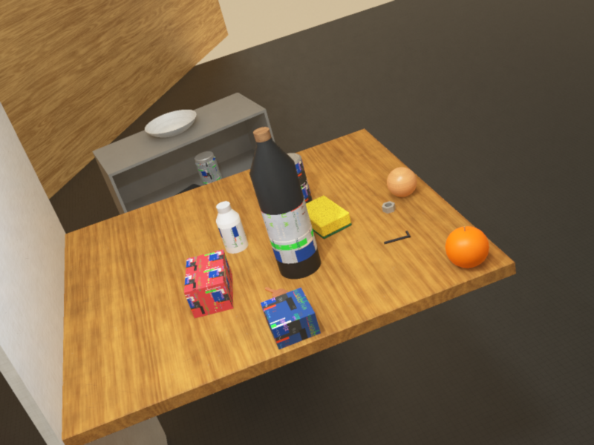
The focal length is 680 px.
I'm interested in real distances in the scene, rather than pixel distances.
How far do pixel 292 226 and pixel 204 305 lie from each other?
0.753ft

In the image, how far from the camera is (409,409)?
2045mm

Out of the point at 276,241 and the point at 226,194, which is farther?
the point at 226,194

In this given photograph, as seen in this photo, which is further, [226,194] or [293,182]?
[226,194]

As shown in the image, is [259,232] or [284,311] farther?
[259,232]

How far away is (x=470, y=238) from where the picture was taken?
4.018 ft

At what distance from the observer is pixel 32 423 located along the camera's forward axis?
2.389m

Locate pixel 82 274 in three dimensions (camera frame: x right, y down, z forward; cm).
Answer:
(-49.9, 12.2, 157.8)

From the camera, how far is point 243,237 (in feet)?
4.898

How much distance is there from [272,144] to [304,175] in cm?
32.5

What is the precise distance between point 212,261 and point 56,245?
0.487 meters

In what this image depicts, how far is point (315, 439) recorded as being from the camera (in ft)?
6.674

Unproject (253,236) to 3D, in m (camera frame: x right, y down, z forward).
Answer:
(-0.099, 0.031, 1.542)

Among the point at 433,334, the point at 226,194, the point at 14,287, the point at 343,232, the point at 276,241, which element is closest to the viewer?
the point at 14,287

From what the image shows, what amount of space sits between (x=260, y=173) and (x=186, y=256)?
379 mm

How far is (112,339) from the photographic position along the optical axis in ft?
4.393

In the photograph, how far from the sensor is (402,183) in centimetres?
148.9

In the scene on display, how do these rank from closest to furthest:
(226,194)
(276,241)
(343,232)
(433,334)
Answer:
(276,241), (343,232), (226,194), (433,334)

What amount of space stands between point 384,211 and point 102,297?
0.645 meters

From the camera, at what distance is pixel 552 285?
2359mm

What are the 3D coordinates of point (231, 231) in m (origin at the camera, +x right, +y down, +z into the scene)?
(-0.142, 0.020, 1.470)

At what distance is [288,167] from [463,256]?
0.358 meters

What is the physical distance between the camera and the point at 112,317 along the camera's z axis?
4.605 ft
